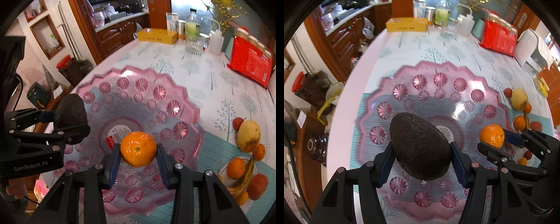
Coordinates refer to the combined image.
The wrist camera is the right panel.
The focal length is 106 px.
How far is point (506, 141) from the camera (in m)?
0.124
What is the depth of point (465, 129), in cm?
20.9
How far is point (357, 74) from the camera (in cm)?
24.8
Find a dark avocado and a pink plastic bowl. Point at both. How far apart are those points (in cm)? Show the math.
Dark avocado: pixel (420, 146), depth ≈ 8.7 cm
Pink plastic bowl: pixel (456, 69), depth ≈ 18.9 cm
Difference across the image ≈ 14.0 cm
Depth difference = 18.9 - 8.7 = 10.2 cm
Distance = √(difference across the image² + depth difference²) = √(14.0² + 10.2²) = 17.3 cm
